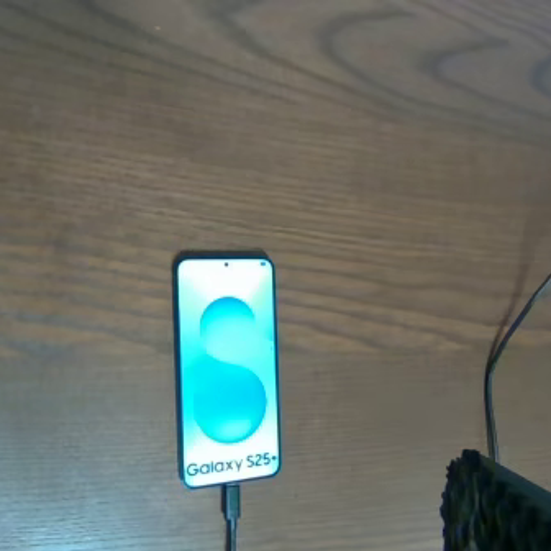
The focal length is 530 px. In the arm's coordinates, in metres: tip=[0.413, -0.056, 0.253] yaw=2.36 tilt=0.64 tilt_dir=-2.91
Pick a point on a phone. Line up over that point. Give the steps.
Phone: pixel (228, 400)
Where the gripper would land: (41, 376)
Error right in the picture ≈ 0.125 m
Error up in the picture ≈ -0.018 m
Picture right, in the arm's axes = (cos(yaw), sin(yaw)) = (cos(2.36), sin(2.36)) = (-0.710, 0.704)
Picture up, in the arm's axes = (-sin(yaw), cos(yaw)) = (-0.704, -0.710)
Move = error right × picture right + error up × picture up = 0.125 × (-0.710, 0.704) + (-0.018) × (-0.704, -0.710) = (-0.076, 0.101) m
Goal = tip + move = (0.413, -0.056) + (-0.076, 0.101) = (0.337, 0.045) m
Distance to move = √((-0.076)² + 0.101²) = 0.126 m
Lined up before moving (within 0.02 m)? 0.126 ≥ 0.02, so no
